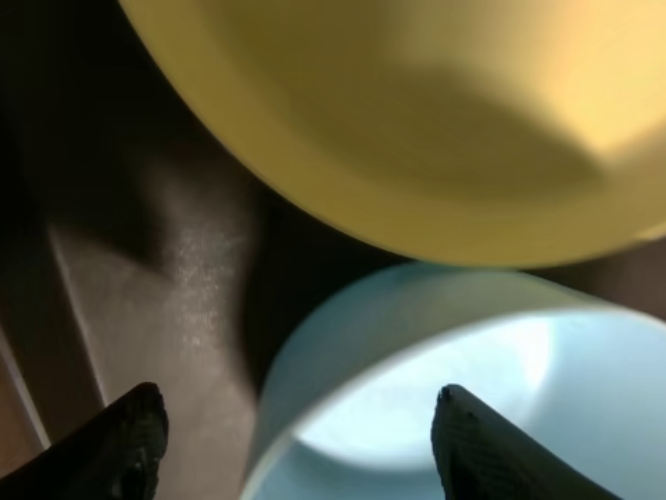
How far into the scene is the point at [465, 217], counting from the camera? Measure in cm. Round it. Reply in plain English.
Approximately 11 centimeters.

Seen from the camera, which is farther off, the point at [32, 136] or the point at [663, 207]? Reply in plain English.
the point at [663, 207]

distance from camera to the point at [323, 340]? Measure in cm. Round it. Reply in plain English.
It's about 10 centimeters away.

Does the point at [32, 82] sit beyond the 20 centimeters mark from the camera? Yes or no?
No.

